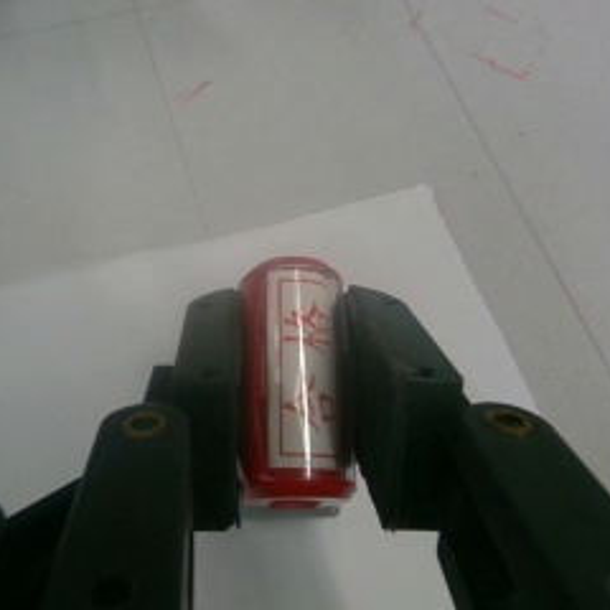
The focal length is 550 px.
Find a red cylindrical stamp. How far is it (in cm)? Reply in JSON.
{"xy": [293, 461], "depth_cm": 8.2}
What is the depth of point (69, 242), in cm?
15.6
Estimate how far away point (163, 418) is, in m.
0.071
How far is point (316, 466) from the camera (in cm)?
8.2
